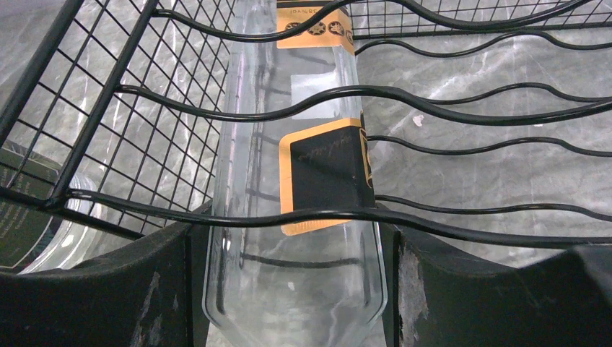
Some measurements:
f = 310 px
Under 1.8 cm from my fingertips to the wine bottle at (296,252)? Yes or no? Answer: No.
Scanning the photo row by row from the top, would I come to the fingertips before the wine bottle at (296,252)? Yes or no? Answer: Yes.
